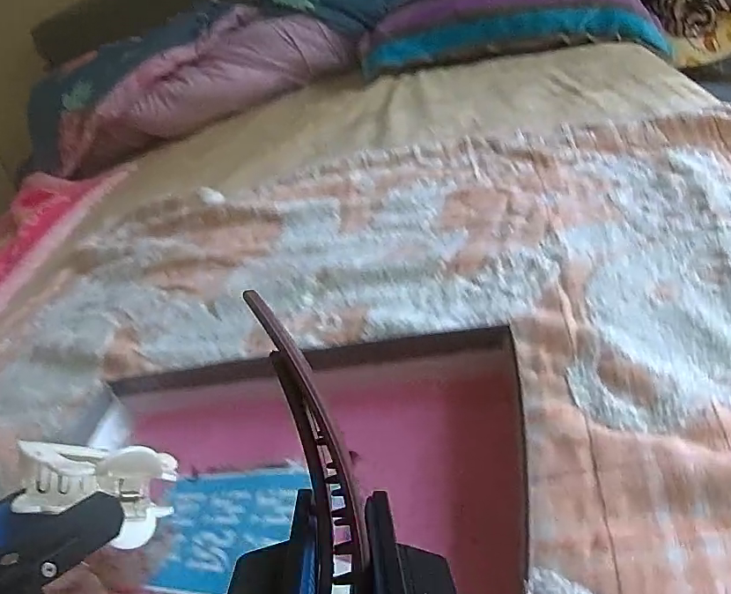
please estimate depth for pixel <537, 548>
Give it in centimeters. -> Around 21.6 cm.
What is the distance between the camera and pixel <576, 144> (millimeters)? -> 549 mm.
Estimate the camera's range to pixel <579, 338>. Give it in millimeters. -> I'd estimate 317 mm.
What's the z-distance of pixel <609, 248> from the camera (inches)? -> I'd estimate 15.4 in.
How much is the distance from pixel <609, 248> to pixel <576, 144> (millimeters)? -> approx 209 mm
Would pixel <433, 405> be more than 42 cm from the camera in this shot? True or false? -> false
